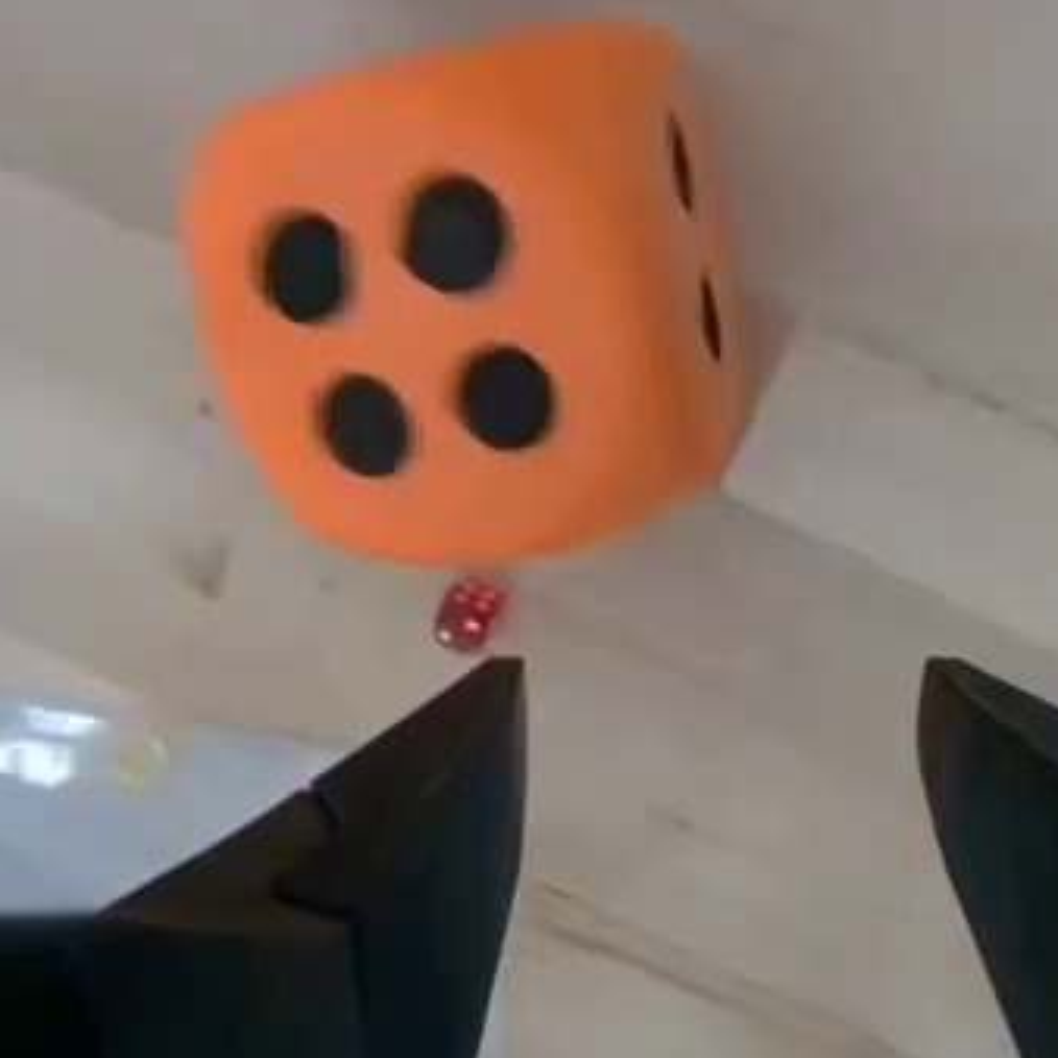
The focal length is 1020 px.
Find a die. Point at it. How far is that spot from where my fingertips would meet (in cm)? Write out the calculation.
Where the fingertips would meet: at (740, 705), depth ≈ 10.9 cm
Die: at (452, 226), depth ≈ 15.1 cm
Ahead = object depth - fingertip depth = 15.1 - 10.9 = 4.2 cm
Right of the fingertips ≈ -3.9 cm
Down from the fingertips ≈ -6.4 cm
Distance = √(ahead² + right² + down²) = √(4.2² + (-3.9)² + (-6.4)²) = 8.6 cm
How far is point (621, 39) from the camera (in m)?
0.180
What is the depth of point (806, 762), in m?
0.268
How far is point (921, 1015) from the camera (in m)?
0.296
